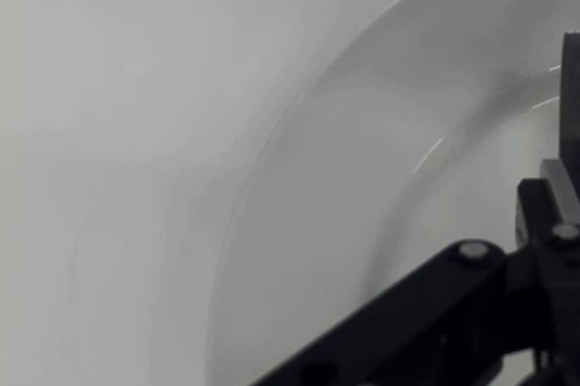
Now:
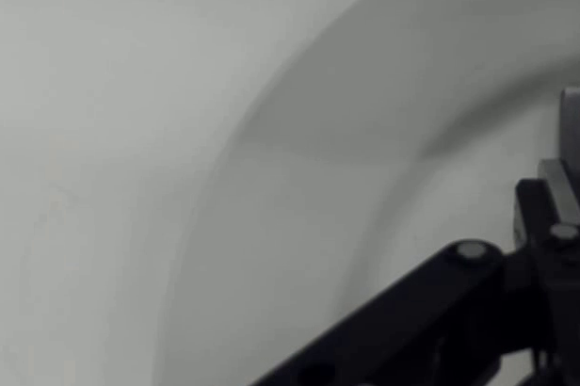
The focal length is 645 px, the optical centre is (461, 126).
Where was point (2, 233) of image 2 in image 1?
[49, 238]
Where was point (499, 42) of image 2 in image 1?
[494, 56]
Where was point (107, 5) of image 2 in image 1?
[132, 26]
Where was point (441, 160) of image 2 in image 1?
[445, 162]
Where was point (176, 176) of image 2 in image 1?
[205, 181]
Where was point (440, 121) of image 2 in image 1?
[443, 128]
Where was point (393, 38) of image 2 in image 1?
[400, 56]
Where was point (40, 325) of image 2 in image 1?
[90, 318]
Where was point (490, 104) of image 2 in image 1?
[487, 110]
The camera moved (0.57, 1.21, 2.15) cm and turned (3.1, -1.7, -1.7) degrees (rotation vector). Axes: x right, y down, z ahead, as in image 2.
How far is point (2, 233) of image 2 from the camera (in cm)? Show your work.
Same point in image 1: (49, 238)
Lens distortion: small
With the camera's turn undone = (49, 238) rotated by (-3.1, 1.7, 1.7) degrees = (68, 260)
Shift in x = 68 - 2 = 66 px
Pixels from centre = 68 - 461 = -393 px
Depth = (focal length * move right - pixels from centre * move ahead) / shift = (645 * 0.57 - (-393) * 2.15) / 66 = (367.65 - (-844.95)) / 66 = 1212.6 / 66 = 18.4 cm
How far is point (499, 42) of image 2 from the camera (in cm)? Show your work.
Same point in image 1: (494, 56)
Lens distortion: small
With the camera's turn undone = (494, 56) rotated by (-3.1, 1.7, 1.7) degrees = (515, 92)
Shift in y = 92 - 42 = 50 px
Pixels from centre = 92 - 126 = -34 px
Depth = (focal length * move down - pixels from centre * move ahead) / shift = (645 * 1.21 - (-34) * 2.15) / 50 = (780.45 - (-73.1)) / 50 = 853.55 / 50 = 17.1 cm
